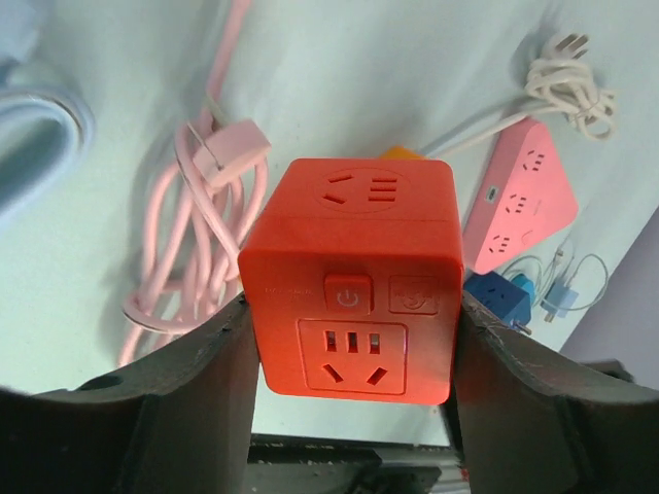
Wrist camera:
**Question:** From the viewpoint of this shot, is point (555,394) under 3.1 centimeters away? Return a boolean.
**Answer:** False

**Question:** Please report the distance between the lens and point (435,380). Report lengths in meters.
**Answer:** Around 0.129 meters.

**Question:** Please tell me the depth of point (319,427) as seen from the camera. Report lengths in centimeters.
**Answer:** Around 44.2 centimeters.

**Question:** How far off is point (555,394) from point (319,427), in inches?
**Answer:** Around 16.1 inches.

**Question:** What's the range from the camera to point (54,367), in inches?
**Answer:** Around 10.5 inches.

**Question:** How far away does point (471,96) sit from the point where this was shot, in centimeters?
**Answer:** Around 35.6 centimeters.

